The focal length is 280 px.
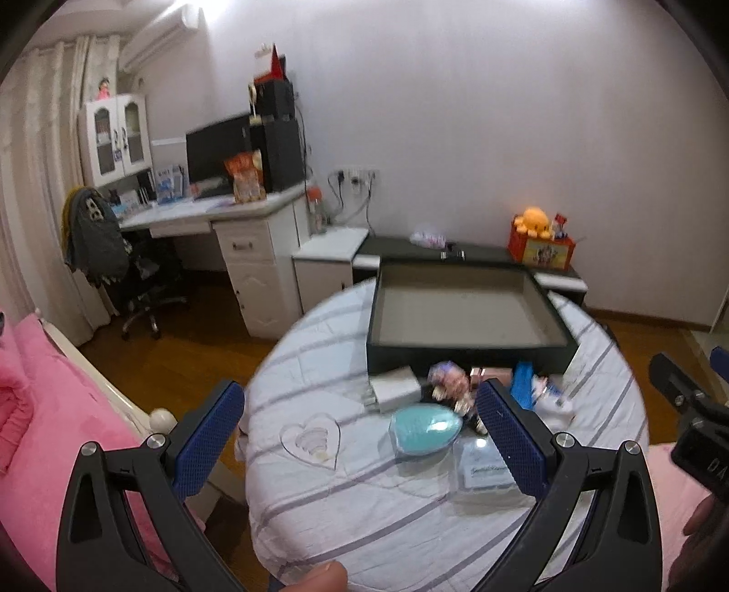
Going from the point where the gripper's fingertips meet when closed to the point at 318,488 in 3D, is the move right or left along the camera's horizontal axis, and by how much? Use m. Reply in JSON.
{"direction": "left", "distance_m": 0.036}

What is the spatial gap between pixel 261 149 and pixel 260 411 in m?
1.187

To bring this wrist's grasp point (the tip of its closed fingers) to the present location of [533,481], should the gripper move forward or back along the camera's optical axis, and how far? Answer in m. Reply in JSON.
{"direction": "back", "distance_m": 0.074}

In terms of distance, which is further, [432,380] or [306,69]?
[306,69]

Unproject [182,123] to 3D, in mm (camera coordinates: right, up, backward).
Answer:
(-1238, 1245, -1404)

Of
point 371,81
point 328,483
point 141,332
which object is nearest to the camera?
point 328,483

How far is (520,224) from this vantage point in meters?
1.169

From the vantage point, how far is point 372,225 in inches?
60.73

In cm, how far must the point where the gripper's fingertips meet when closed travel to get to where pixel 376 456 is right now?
16.7

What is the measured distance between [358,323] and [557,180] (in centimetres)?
142.8

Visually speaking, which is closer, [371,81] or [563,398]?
[563,398]

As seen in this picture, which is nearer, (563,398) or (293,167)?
(563,398)

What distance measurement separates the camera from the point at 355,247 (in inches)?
53.40

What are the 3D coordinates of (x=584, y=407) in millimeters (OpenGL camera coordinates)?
(288, -137, -249)

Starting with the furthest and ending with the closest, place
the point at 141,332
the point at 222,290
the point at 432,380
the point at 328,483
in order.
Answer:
the point at 222,290
the point at 141,332
the point at 432,380
the point at 328,483

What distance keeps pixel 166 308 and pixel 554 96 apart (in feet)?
9.240

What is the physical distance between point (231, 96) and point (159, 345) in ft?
5.273

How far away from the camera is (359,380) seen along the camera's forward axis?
333 millimetres

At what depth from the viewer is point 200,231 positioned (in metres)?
1.165

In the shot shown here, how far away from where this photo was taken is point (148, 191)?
1.731 meters

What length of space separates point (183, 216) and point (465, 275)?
1300 millimetres

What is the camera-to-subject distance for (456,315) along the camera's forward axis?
43.0 centimetres

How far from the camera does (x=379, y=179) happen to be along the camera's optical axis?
138.8cm

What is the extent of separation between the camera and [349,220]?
1.554m

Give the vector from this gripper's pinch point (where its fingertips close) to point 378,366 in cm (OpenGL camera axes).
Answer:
(2.6, -4.5, -19.7)

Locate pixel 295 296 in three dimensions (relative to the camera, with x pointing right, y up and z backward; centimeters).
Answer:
(-31.5, 1.5, -141.6)

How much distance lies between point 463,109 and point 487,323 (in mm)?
1213
